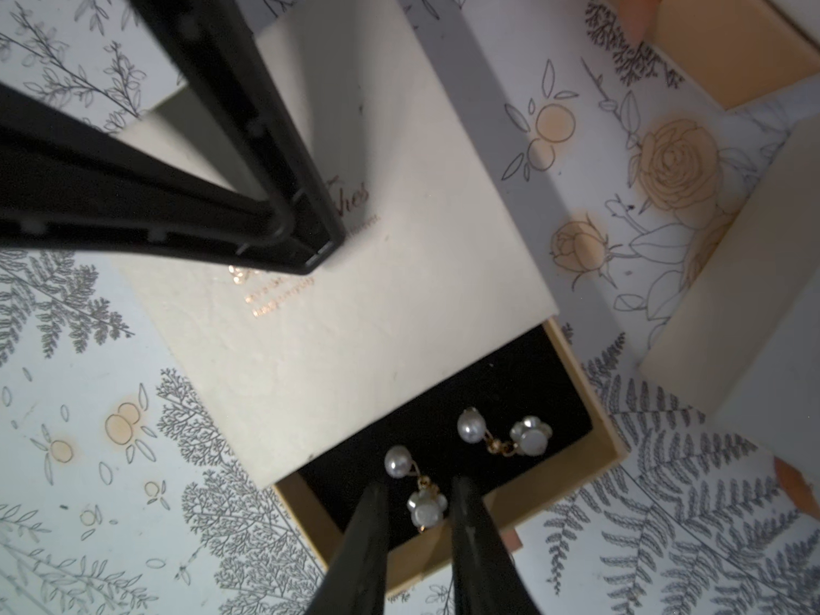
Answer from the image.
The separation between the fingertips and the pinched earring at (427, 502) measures 1.8 centimetres.
